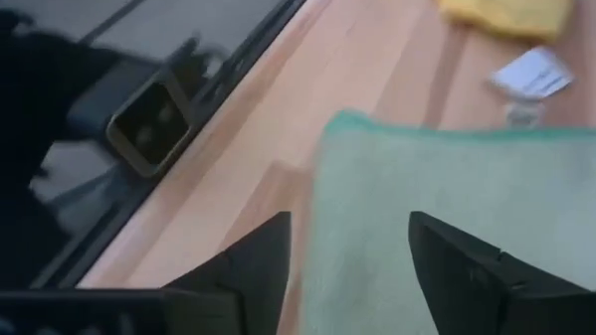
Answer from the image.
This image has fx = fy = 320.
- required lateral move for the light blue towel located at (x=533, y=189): Right
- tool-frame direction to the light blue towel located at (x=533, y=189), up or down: Down
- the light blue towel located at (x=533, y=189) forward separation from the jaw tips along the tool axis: 7.5 centimeters
